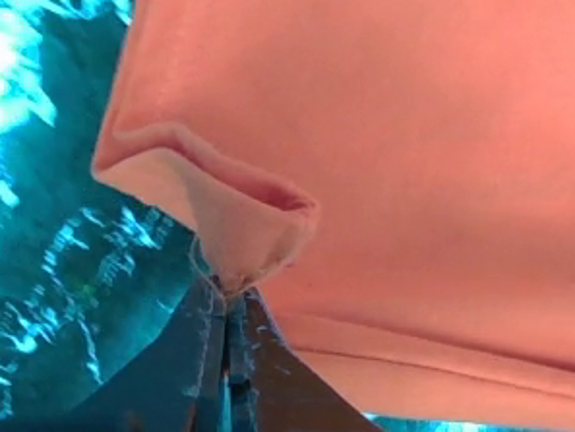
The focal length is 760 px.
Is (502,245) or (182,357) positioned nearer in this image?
(182,357)

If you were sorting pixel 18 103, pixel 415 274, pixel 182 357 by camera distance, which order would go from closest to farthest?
pixel 182 357 → pixel 18 103 → pixel 415 274

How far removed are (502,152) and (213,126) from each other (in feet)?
0.268

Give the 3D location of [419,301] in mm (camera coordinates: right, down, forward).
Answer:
(39, 25, 226)

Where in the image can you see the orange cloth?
(237, 233)

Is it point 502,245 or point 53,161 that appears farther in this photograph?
point 502,245

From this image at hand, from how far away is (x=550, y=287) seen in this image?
232 millimetres

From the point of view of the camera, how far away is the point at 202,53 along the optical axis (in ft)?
0.671

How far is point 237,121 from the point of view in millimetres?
207

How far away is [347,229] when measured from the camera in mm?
218

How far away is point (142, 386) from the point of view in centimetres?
9.1

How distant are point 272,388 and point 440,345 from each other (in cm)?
14.6

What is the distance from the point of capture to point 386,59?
0.209 meters

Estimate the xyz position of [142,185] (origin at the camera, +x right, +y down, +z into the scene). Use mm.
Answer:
(-40, -8, 203)

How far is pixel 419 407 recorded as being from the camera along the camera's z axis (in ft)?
0.759

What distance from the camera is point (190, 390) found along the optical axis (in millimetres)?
91

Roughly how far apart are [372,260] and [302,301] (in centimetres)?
2.3

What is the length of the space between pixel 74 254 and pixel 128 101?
0.152 feet
